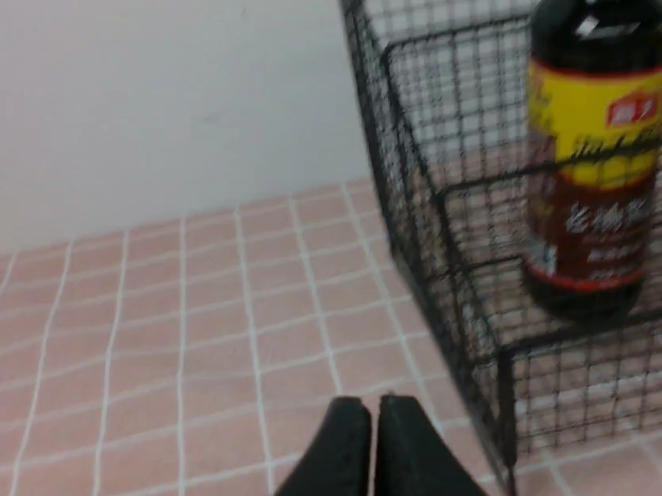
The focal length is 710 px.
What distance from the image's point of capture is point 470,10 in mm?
560

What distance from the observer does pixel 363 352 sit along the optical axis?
0.439m

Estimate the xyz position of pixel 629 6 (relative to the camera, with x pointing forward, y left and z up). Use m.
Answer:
(0.291, -0.121, 0.098)

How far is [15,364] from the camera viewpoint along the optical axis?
48.4 centimetres

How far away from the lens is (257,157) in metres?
0.600

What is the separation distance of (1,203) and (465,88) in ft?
1.273

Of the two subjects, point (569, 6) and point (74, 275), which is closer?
point (569, 6)

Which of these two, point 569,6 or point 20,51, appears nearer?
point 569,6

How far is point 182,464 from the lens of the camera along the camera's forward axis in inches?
15.25

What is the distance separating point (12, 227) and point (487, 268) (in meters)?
0.386

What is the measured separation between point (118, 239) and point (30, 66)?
0.147 metres

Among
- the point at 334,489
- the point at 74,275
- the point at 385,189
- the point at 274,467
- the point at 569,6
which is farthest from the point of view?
the point at 74,275

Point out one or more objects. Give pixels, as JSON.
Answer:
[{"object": "mesh", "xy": [419, 215]}]

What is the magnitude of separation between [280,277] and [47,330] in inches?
6.53

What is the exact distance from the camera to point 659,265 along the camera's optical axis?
0.461m

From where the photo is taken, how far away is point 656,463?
1.111 ft

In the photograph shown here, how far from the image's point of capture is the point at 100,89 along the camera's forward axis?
549 millimetres

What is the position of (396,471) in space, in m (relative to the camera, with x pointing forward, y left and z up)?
(0.090, -0.008, -0.028)
